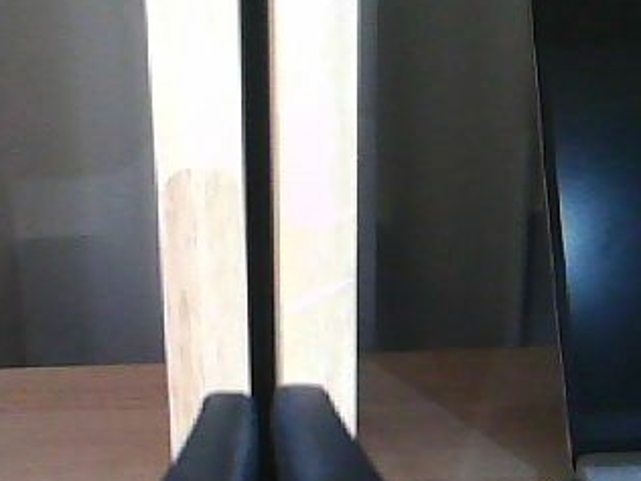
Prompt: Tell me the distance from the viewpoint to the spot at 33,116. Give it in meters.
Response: Close to 0.577m.

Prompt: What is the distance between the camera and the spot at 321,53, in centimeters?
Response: Its depth is about 15.4cm.

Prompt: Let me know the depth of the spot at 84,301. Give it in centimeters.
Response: Approximately 61.1cm.

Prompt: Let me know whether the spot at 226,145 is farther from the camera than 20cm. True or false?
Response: False

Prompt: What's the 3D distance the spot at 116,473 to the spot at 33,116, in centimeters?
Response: About 23.7cm.

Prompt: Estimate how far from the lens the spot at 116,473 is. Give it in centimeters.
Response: It's 43.8cm away.

